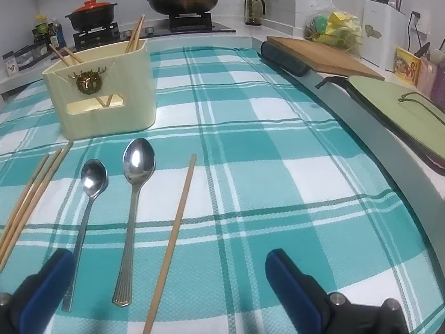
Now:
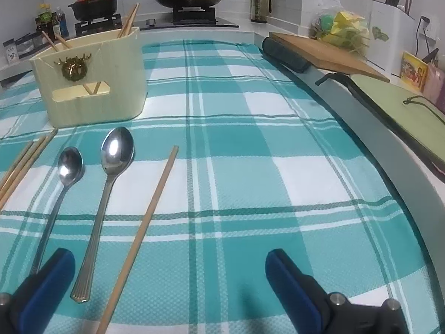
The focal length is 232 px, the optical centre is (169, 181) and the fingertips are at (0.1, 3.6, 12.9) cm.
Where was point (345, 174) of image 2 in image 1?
[348, 171]
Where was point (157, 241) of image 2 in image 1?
[188, 243]
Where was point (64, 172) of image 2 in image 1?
[88, 184]
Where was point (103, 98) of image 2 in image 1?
[118, 110]
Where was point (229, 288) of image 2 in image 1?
[258, 280]
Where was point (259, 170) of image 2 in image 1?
[272, 173]
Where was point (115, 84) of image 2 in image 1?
[131, 96]
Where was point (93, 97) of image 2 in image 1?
[108, 109]
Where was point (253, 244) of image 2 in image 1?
[274, 239]
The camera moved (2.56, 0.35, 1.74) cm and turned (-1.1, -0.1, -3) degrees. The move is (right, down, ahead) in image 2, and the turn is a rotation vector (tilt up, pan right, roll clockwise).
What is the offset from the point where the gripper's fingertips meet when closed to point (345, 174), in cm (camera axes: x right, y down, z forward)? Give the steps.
Same point in image 1: (348, 171)
Lens distortion: too large to triangulate
Depth by eye ≈ 21.8 cm
Right of the camera ≈ 21.2 cm
Down from the camera ≈ -0.9 cm
From the fingertips = (right, down, depth) - fingertips = (21.2, -0.9, 21.8) - (0.1, 3.6, 12.9) = (21.1, -4.5, 8.9) cm
Between the fingers? no
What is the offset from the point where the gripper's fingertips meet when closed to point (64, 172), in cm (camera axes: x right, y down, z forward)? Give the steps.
Same point in image 1: (88, 184)
Lens distortion: too large to triangulate
Depth by eye ≈ 24.2 cm
Right of the camera ≈ -11.8 cm
Down from the camera ≈ -1.0 cm
From the fingertips = (right, down, depth) - fingertips = (-11.8, -1.0, 24.2) - (0.1, 3.6, 12.9) = (-11.9, -4.6, 11.3) cm
Between the fingers? no
